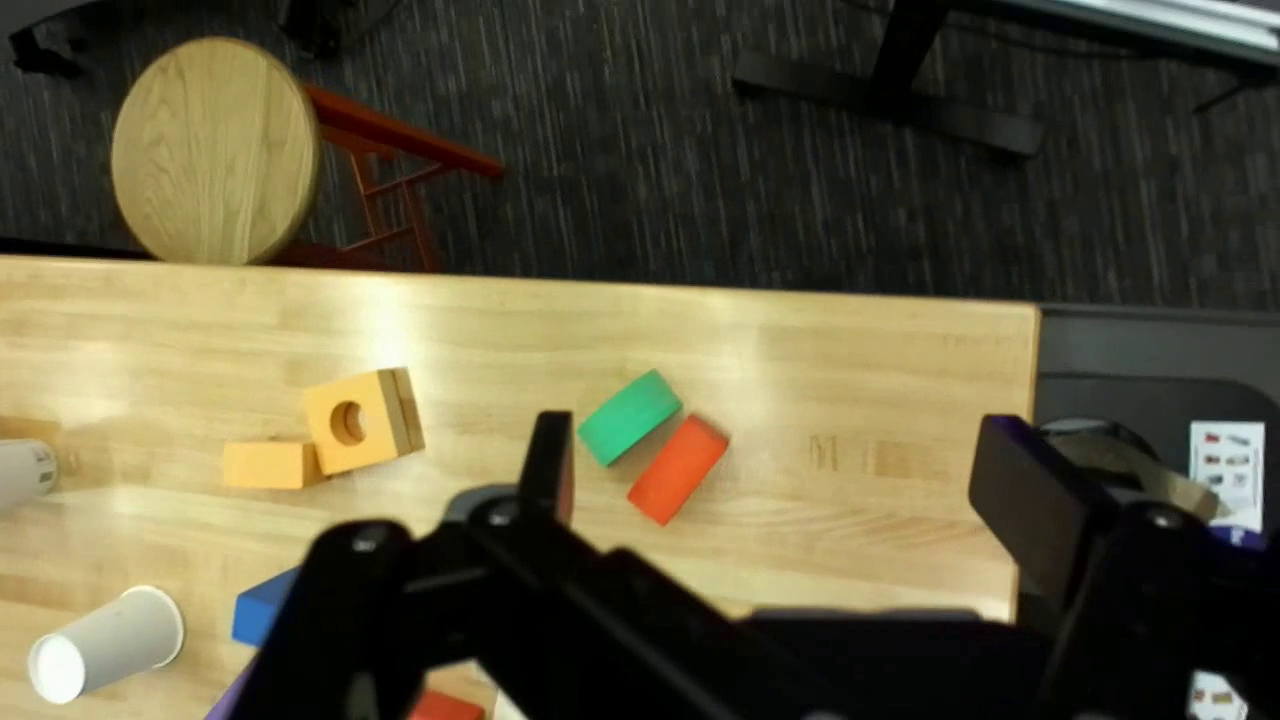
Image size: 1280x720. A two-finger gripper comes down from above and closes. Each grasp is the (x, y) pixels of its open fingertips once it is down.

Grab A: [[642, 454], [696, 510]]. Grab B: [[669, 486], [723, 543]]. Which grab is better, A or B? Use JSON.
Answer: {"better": "A", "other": "finger_hits_object"}

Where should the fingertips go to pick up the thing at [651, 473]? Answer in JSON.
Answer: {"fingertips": [[652, 446], [710, 486]]}

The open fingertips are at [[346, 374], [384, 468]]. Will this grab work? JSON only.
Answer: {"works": true}

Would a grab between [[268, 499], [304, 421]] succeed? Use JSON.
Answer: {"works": true}

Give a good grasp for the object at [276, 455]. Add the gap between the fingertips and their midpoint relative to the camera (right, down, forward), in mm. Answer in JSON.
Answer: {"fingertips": [[318, 380], [346, 477]], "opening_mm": 88, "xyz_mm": [-266, 60, 636]}

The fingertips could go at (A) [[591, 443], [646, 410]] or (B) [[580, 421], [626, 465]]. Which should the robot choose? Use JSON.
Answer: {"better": "B", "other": "finger_hits_object"}

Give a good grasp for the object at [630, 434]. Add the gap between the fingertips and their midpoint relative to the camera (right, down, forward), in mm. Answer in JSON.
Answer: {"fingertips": [[615, 384], [657, 439]], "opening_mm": 54, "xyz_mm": [-3, 40, 572]}

